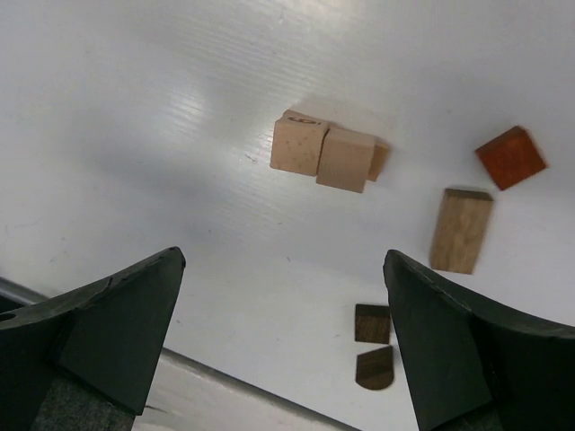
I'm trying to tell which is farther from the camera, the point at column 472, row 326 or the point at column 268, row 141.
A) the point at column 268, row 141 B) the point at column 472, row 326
A
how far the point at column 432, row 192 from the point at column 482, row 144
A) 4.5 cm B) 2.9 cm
A
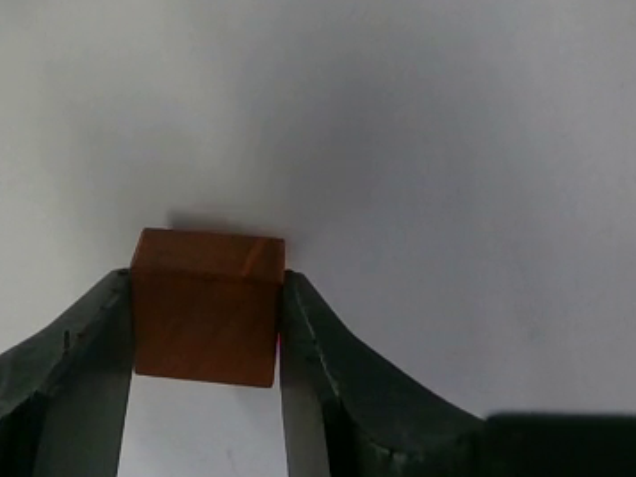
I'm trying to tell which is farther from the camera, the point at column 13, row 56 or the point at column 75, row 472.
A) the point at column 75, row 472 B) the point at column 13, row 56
B
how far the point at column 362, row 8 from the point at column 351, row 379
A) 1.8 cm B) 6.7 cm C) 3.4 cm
B
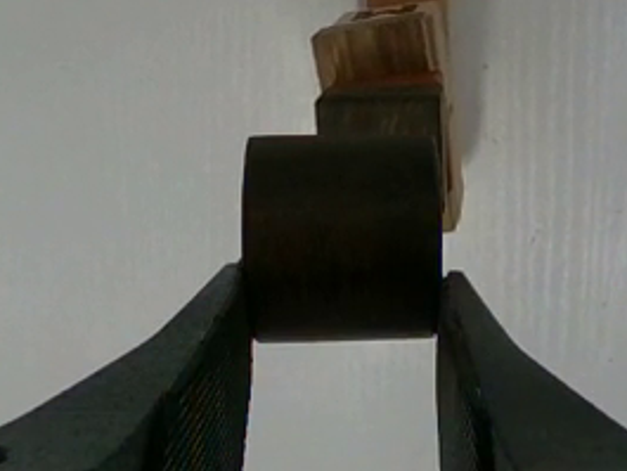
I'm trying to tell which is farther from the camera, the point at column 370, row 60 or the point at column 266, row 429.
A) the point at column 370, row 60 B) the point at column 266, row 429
B
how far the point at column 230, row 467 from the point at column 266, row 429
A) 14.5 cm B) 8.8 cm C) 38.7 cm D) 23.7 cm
D
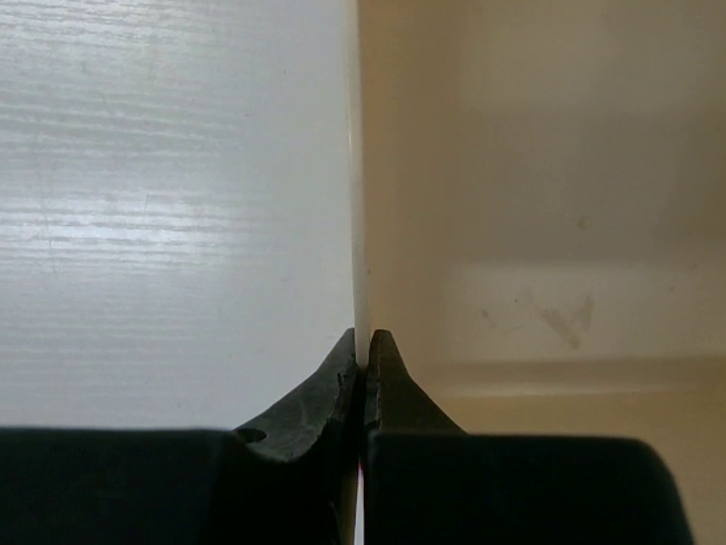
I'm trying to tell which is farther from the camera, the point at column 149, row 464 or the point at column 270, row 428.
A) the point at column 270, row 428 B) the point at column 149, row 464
A
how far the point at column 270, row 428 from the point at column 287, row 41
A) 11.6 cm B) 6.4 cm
A
